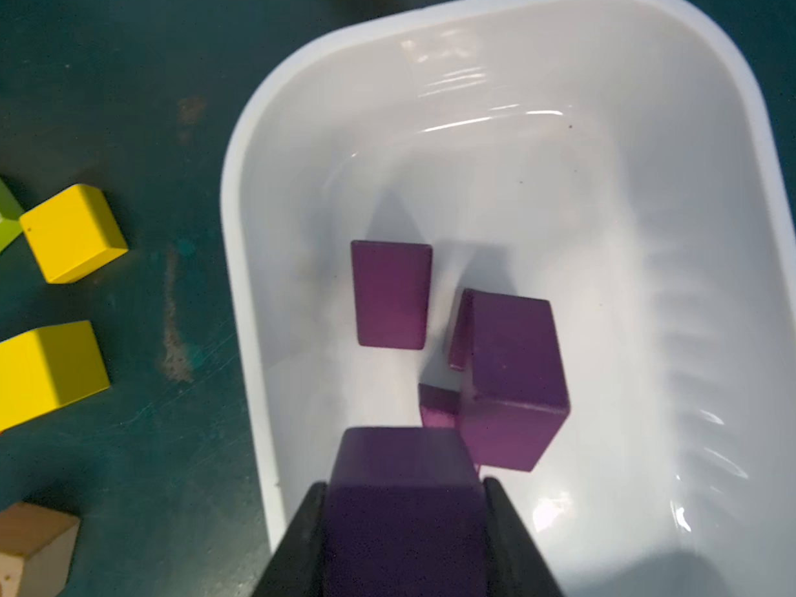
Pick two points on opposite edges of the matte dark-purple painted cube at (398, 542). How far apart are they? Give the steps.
Real span ≈ 2.8 cm
Endpoints: (325, 542), (484, 542)
Span in the image = 484 - 325 = 159 px
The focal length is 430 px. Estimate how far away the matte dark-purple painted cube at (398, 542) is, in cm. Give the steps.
Distance = focal length · real span / span in the image = 430 · 2.8 / 159 = 7.6 cm
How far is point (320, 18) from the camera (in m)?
0.201
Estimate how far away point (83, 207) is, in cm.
18.4
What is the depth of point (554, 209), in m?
0.190
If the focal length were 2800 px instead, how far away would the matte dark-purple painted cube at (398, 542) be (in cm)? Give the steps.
Distance = focal length · real span / span in the image = 2800 · 2.8 / 159 = 49.3 cm
